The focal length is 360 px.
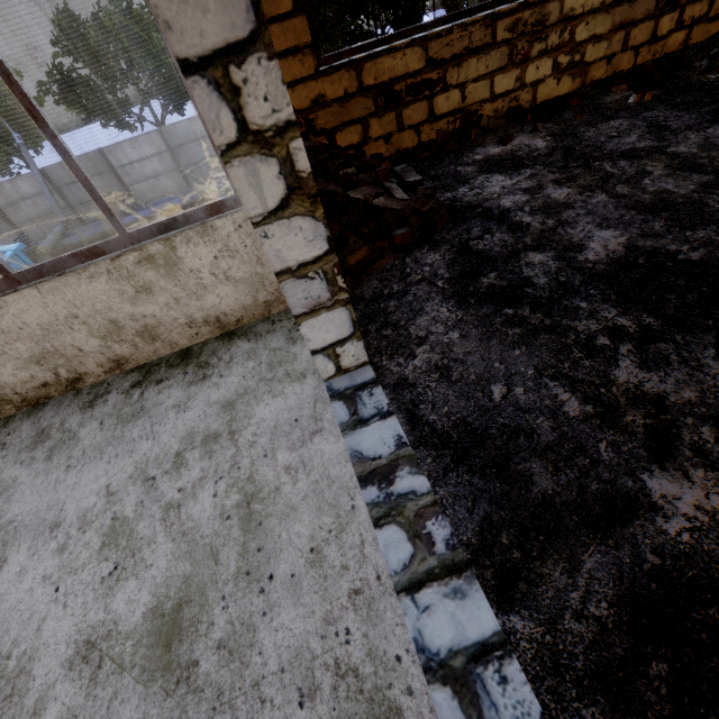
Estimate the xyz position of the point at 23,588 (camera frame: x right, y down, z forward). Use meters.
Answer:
(-1.62, 1.10, 1.73)

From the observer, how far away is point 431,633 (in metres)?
1.26

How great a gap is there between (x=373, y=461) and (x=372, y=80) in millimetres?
4304

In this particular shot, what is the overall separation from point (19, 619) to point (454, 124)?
585 centimetres

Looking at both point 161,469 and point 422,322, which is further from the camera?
point 422,322

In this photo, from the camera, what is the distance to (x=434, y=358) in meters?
2.13

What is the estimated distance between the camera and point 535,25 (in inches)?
165

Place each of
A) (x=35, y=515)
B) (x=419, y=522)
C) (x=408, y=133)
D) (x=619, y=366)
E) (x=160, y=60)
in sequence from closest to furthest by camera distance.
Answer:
(x=419, y=522) → (x=619, y=366) → (x=35, y=515) → (x=408, y=133) → (x=160, y=60)

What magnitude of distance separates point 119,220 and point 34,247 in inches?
789

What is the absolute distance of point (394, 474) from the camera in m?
1.69

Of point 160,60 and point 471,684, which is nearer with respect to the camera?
point 471,684

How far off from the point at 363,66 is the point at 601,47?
3187 mm

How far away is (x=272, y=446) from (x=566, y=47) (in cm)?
584

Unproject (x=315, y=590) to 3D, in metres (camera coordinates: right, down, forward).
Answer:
(-0.18, 0.93, 1.44)

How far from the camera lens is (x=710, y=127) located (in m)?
3.30

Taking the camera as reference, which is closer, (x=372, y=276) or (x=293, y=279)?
(x=293, y=279)

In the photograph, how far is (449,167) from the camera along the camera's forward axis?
3.99m

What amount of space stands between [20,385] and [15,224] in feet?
74.4

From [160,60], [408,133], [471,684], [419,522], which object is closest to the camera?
[471,684]

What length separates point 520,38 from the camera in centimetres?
423

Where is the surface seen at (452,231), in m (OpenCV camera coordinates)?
(0.79, -1.08, 3.06)

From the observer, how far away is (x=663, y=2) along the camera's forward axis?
445 cm

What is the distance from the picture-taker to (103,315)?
2438mm
